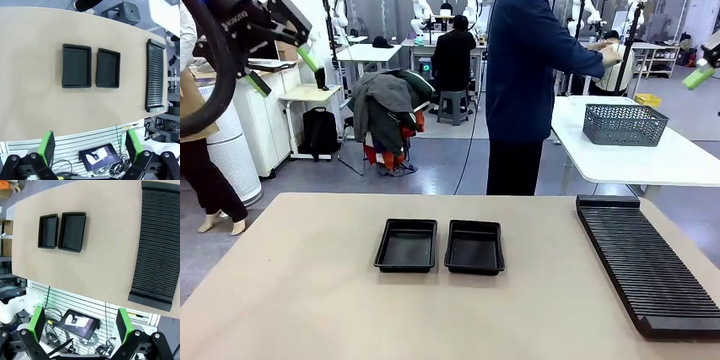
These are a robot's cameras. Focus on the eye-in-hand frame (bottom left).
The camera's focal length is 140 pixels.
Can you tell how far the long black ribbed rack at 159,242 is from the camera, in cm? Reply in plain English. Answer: In camera coordinates, the long black ribbed rack at 159,242 has a depth of 45.3 centimeters.
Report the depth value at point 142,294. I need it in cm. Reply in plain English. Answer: Point 142,294 has a depth from the camera of 49.8 centimeters.
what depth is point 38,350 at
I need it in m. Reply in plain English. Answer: Along the camera's viewing axis, point 38,350 is 0.071 meters out.
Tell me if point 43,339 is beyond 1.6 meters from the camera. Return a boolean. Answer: False
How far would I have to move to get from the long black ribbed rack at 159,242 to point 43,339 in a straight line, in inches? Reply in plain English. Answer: The distance separating the long black ribbed rack at 159,242 and point 43,339 is roughly 47.0 inches.
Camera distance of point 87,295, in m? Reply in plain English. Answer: Point 87,295 has a depth from the camera of 0.654 meters.
